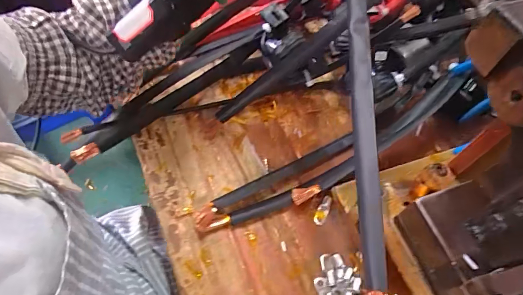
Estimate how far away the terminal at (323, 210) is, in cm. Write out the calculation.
Edge pixels: (329, 195), (316, 224)
Physical size ~ 3.6 cm
Apparent size = sqrt((329 - 316)**2 + (224 - 195)**2) = 32 px
Focal length ~ 350 px
Distance = focal length * physical size / apparent size = 350 * 3.6 / 32 = 39.4 cm
